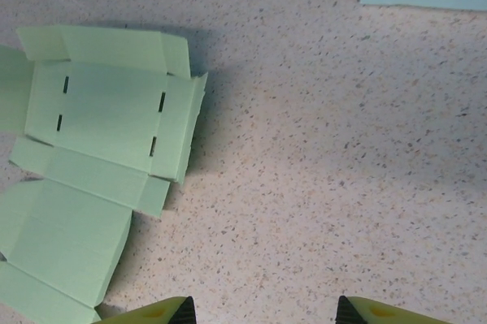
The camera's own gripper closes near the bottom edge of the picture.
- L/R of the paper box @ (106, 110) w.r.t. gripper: left
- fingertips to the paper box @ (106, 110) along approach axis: 12 inches
